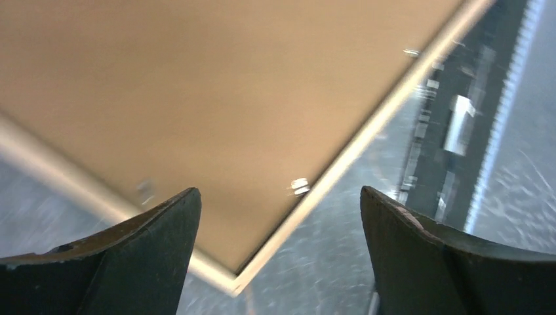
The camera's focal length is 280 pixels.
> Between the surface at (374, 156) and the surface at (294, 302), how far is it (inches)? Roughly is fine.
8 inches
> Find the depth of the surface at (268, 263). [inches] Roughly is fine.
13 inches
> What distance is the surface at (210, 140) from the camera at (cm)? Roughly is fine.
27 centimeters
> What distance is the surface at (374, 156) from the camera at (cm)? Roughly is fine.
33 centimeters
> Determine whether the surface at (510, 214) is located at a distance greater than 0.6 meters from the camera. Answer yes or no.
No
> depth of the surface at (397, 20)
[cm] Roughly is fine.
30 centimeters
